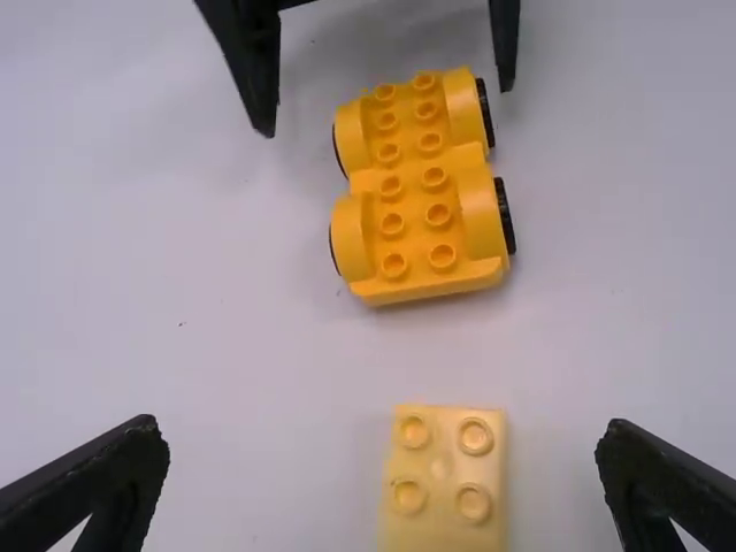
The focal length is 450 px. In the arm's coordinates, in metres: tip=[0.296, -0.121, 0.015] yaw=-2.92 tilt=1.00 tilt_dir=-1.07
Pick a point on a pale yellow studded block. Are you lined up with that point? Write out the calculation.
Pale yellow studded block: at (443, 496)
Going straight down, the gripper lands at: (426, 458)
Gap right in the image ≈ 0.004 m
Gap up in the image ≈ -0.009 m
Image right, in the arm's axes = (cos(yaw), sin(yaw)) = (cos(-2.92), sin(-2.92)) = (-0.976, -0.220)
Image up, in the arm's axes = (-sin(yaw), cos(yaw)) = (0.220, -0.976)
Move = gap right · image right + gap up · image up = 0.004 · (-0.976, -0.220) + (-0.009) · (0.220, -0.976) = (-0.006, 0.008) m
Goal = tip + move = (0.296, -0.121) + (-0.006, 0.008) = (0.290, -0.113) m
Length of the move = √((-0.006)² + 0.008²) = 0.010 m
Lined up (within 0.02 m)? 0.010 < 0.02, so yes
